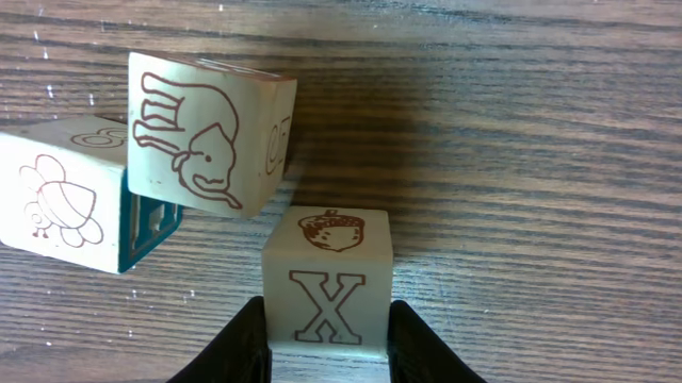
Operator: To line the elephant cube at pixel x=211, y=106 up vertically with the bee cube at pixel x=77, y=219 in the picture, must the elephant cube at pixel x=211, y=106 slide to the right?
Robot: no
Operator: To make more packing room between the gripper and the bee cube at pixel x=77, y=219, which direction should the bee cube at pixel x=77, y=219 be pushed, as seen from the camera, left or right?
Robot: left
